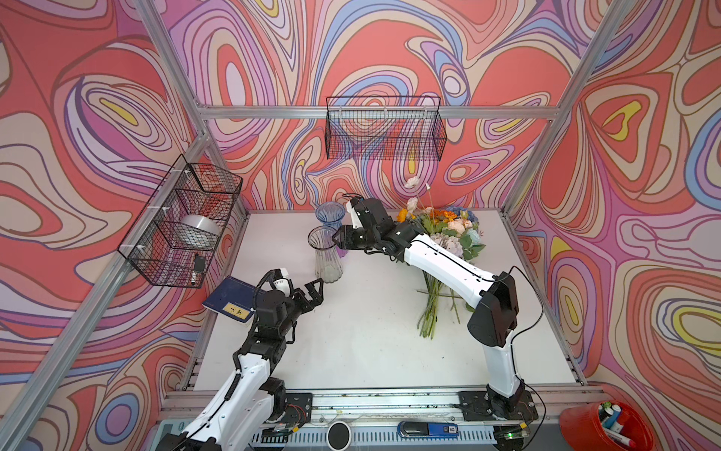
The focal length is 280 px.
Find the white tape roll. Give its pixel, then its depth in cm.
(199, 232), 71.2 cm
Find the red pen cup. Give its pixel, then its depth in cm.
(608, 424), 66.5 cm
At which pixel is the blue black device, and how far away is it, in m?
(408, 430), 0.665 m
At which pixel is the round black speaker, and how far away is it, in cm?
(338, 434), 66.3 cm
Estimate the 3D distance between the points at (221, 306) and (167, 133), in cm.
55.2
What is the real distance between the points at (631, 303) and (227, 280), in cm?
121.2
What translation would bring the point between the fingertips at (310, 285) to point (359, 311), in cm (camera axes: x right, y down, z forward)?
14.8, 10.8, 9.9
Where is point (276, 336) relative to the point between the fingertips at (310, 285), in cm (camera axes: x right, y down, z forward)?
-3.8, 8.3, -20.2
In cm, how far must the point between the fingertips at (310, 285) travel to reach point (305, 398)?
30.7
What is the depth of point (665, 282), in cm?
61.6
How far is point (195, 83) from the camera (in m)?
0.86
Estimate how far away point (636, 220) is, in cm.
67.5
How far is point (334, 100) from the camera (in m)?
0.93
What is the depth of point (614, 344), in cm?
73.5
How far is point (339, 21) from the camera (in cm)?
76.9
